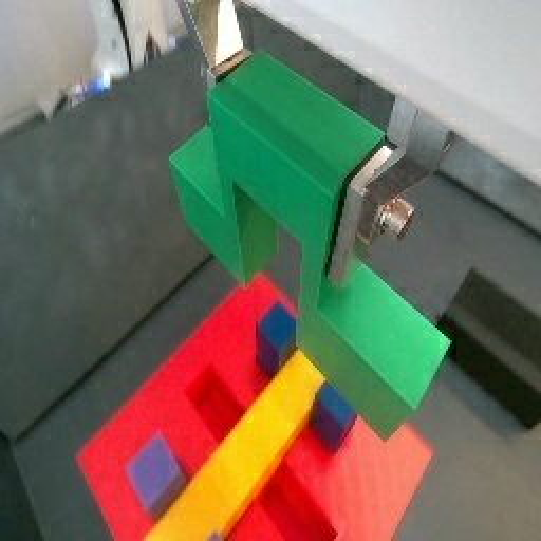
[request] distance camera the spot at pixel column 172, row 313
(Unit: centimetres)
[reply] 43.4 centimetres
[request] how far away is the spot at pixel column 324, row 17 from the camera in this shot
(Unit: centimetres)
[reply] 7.2 centimetres
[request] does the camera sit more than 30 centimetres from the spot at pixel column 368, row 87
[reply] Yes
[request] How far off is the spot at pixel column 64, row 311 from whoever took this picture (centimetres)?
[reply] 37.5 centimetres
